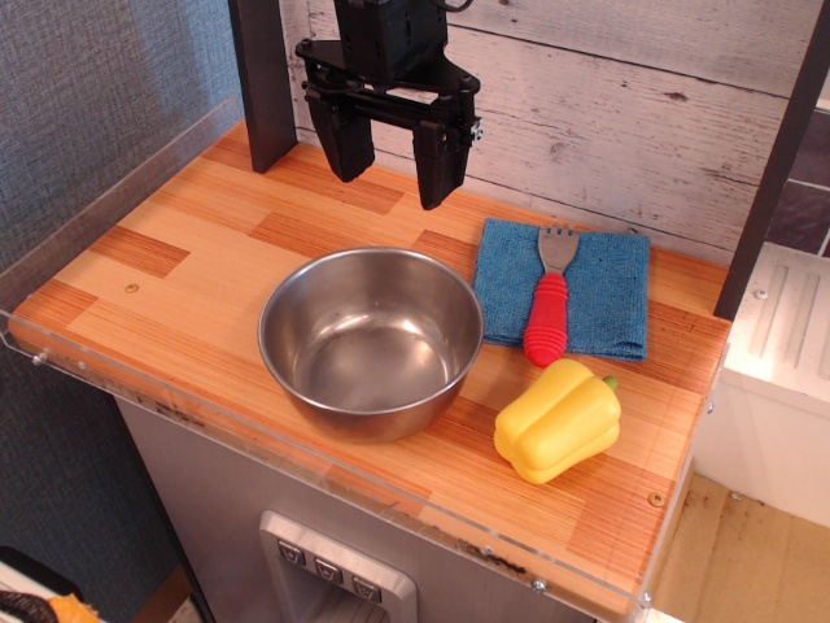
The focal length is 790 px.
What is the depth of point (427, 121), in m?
0.349
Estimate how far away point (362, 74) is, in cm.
35.5
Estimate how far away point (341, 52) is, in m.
0.374
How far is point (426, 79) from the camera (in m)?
0.345
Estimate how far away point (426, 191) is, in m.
0.377
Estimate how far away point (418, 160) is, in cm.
36.5
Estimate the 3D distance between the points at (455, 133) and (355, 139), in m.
0.074
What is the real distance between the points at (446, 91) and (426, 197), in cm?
5.8
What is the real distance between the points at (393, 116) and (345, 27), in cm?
4.6
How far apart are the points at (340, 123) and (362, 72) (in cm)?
4.2
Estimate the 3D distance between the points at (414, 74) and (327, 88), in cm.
5.3
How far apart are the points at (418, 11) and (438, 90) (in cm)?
3.8
